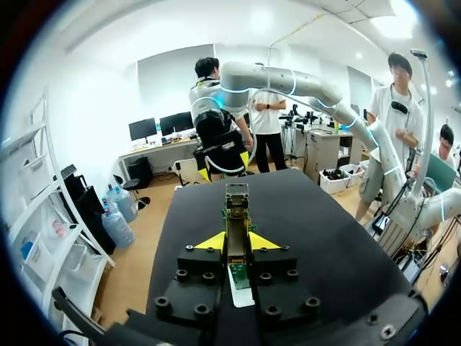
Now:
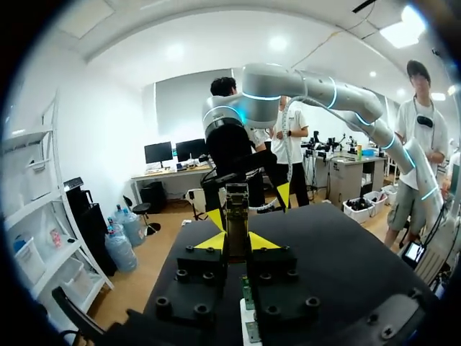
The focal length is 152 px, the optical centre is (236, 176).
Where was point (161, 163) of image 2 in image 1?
[146, 138]
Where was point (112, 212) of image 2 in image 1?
[104, 192]
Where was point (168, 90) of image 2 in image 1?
[150, 68]
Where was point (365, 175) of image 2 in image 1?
[342, 148]
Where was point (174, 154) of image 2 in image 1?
[158, 129]
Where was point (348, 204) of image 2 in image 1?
[324, 173]
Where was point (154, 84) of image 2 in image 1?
[136, 63]
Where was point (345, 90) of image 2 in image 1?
[304, 81]
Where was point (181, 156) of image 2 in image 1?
[165, 130]
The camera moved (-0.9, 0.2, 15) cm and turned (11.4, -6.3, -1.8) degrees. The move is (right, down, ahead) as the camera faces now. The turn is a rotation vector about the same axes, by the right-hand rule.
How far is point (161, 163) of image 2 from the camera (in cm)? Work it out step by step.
Match in image 1: (146, 138)
Lens distortion: too large to triangulate
Depth by eye ≈ 276.4 cm
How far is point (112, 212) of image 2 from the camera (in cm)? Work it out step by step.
Match in image 1: (104, 192)
Lens distortion: too large to triangulate
Depth by eye ≈ 157.2 cm
